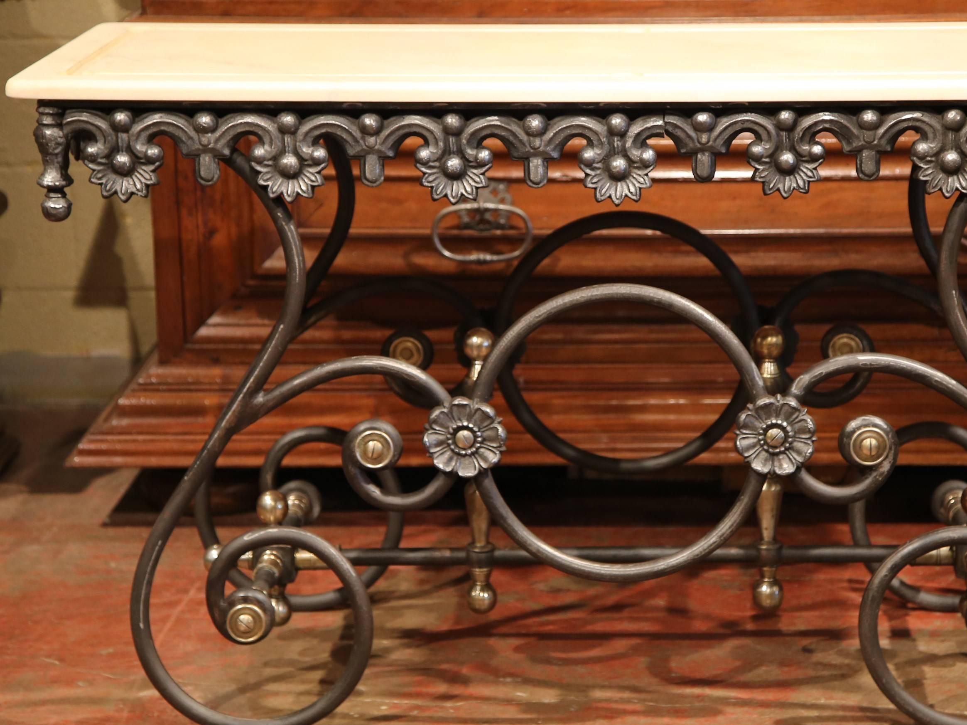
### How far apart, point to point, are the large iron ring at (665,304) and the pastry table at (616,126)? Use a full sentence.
As the crow flies, the large iron ring at (665,304) to the pastry table at (616,126) is 25 cm.

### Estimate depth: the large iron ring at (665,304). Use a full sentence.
Judging by eye, the large iron ring at (665,304) is 245 cm from the camera.

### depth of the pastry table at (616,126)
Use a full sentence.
Measured from the camera, the pastry table at (616,126) is 232 cm away.

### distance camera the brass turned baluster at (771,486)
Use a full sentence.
From the lens, the brass turned baluster at (771,486) is about 257 cm away.

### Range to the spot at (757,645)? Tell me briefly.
The depth of the spot at (757,645) is 276 cm.

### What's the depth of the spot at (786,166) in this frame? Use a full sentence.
The spot at (786,166) lies at roughly 233 cm from the camera.

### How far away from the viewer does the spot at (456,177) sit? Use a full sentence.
Relative to the camera, the spot at (456,177) sits at a depth of 234 cm.

